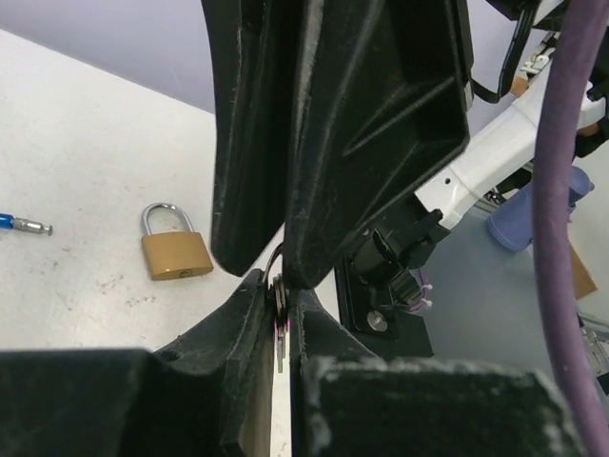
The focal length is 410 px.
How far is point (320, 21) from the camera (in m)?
0.106
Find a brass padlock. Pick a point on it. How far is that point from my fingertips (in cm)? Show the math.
Where the fingertips would meet: pixel (281, 280), depth ≈ 14.9 cm
Brass padlock: pixel (175, 252), depth ≈ 43.7 cm
Forward = object depth - fingertip depth = 43.7 - 14.9 = 28.8 cm
Right of the fingertips ≈ -12.2 cm
Down from the fingertips ≈ 0.3 cm
Straight-line distance = sqrt(forward^2 + right^2 + down^2) = sqrt(28.8^2 + (-12.2)^2 + 0.3^2) = 31.3 cm
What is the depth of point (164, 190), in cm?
51.0
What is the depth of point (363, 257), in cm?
54.6
